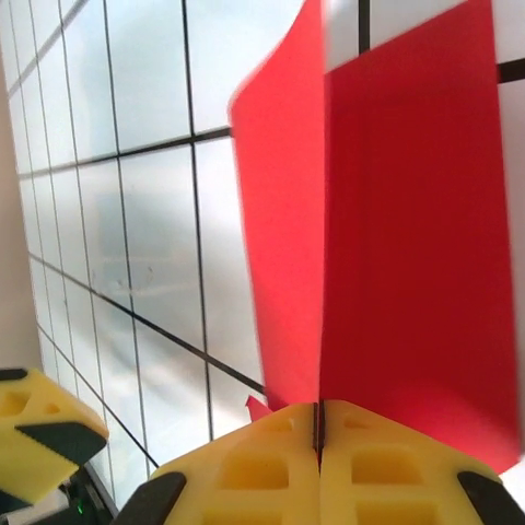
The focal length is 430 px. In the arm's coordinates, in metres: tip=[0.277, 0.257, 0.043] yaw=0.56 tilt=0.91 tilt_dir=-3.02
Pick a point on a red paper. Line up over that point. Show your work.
Red paper: pixel (413, 347)
Going straight down, the gripper lands at: (406, 389)
Error right in the image: about 0.002 m
Error up in the image: about 0.011 m
Image right, in the arm's axes = (cos(yaw), sin(yaw)) = (cos(0.56), sin(0.56)) = (0.847, 0.531)
Image up, in the arm's axes = (-sin(yaw), cos(yaw)) = (-0.531, 0.847)
Move = error right * image right + error up * image up = 0.002 * (0.847, 0.531) + 0.011 * (-0.531, 0.847) = (-0.004, 0.010) m
Goal = tip + move = (0.277, 0.257) + (-0.004, 0.010) = (0.273, 0.267) m
Distance to move = sqrt((-0.004)^2 + 0.010^2) = 0.011 m
Lined up before the move (within 0.02 m)? 0.011 < 0.02, so yes
